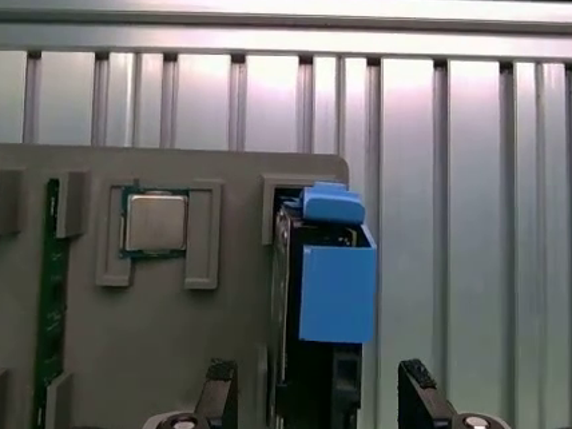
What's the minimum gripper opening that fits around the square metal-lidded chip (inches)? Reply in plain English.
About 1.2 inches.
